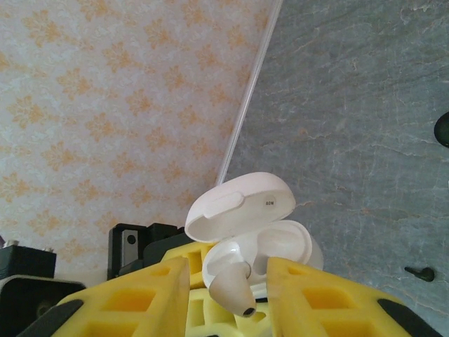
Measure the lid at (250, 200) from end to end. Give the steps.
Physical size ≈ 4.3 cm
Edge pixels: (185, 227), (288, 186)
Size in the image = √((288 − 185)² + (227 − 186)²) = 111 px
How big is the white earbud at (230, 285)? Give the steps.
Physical size ≈ 1.6 cm
Edge pixels: (227, 266), (235, 314)
Size in the image = √((235 − 227)² + (314 − 266)²) = 49 px
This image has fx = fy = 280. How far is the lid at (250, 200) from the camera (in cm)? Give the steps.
Depth = focal length × physical size ÷ size in the image = 280 × 4.3 ÷ 111 = 10.8 cm
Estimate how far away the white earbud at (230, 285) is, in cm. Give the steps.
Depth = focal length × physical size ÷ size in the image = 280 × 1.6 ÷ 49 = 9.1 cm
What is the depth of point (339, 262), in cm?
42.9
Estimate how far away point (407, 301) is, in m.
0.355
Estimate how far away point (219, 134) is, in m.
0.730
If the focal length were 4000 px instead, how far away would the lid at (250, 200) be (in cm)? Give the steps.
Depth = focal length × physical size ÷ size in the image = 4000 × 4.3 ÷ 111 = 155.0 cm
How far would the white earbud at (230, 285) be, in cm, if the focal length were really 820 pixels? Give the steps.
Depth = focal length × physical size ÷ size in the image = 820 × 1.6 ÷ 49 = 26.8 cm
